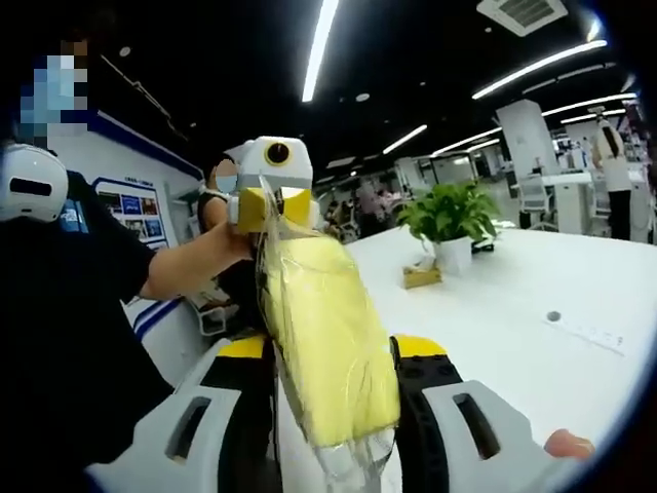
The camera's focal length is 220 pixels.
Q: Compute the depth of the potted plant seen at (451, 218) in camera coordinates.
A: 0.60 m
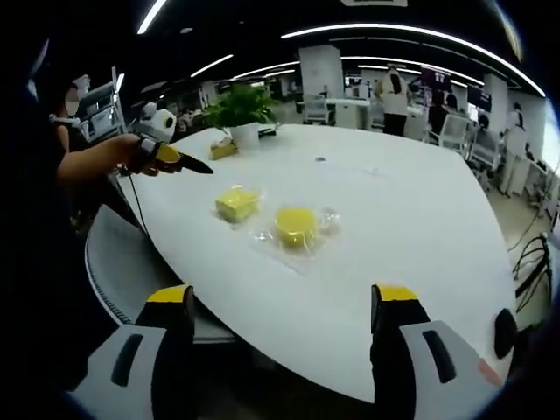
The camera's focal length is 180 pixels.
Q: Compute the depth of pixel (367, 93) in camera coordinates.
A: 4.09 m
